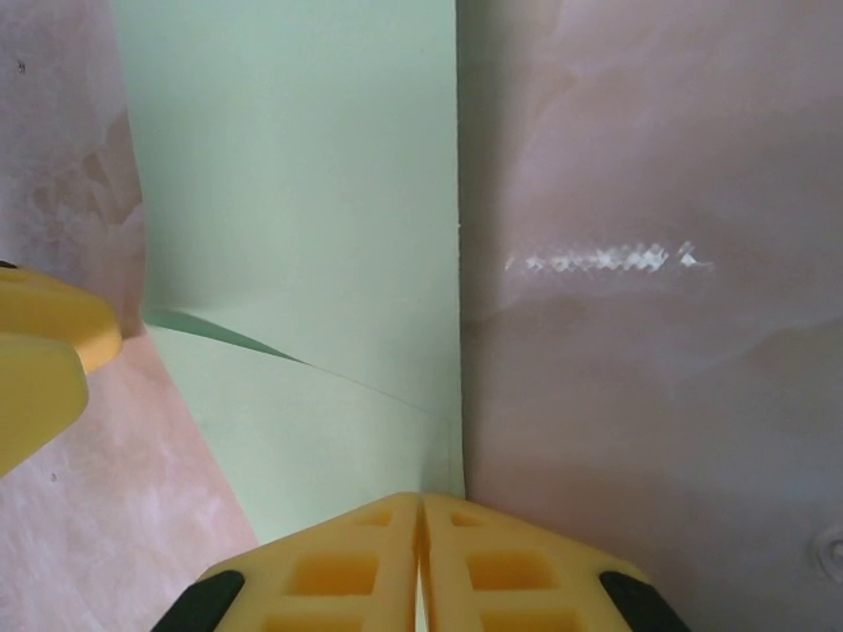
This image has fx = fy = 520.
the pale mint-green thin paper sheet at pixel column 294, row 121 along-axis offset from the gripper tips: 3 cm
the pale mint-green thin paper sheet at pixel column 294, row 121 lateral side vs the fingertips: left
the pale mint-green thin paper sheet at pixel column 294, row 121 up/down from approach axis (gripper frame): 6 cm up
